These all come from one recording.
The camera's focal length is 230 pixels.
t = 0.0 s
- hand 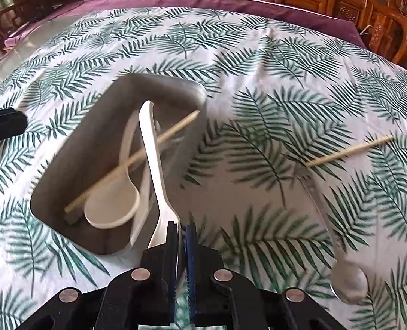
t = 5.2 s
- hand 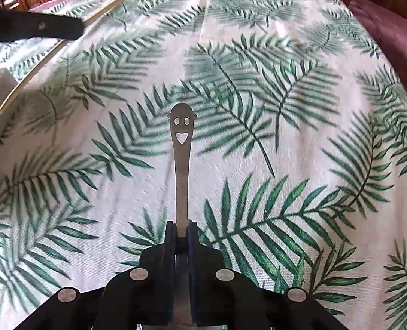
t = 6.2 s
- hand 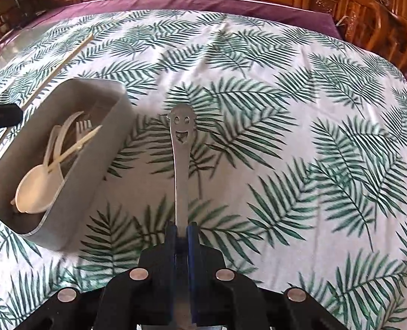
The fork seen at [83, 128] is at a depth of 25.9 centimeters.
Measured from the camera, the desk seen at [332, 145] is 26.9 centimeters away.
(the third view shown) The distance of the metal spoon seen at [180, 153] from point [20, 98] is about 43.0 centimeters.
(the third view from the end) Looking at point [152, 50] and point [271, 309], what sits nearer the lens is point [271, 309].
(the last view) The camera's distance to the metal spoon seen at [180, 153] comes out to 14.7 centimeters.
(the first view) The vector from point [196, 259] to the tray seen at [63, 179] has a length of 19.3 centimeters.
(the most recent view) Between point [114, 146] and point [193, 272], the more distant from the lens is point [114, 146].
